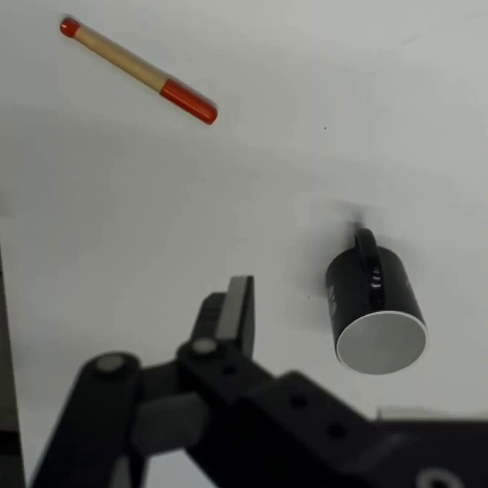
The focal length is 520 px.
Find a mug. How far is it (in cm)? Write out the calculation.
Position in the image: (374, 311)
Opposite edges: (363, 228), (386, 373)
Size in pixels = sqrt((386 - 363)^2 + (373 - 228)^2) = 147 px
Actual size: about 13.6 cm
Distance = focal length * actual size / size in pixels = 520 * 13.6 / 147 = 48.1 cm
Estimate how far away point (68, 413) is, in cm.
9.4
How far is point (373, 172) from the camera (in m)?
0.482
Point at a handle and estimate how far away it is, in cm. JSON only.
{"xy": [365, 241], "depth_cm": 47.4}
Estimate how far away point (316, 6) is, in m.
0.401
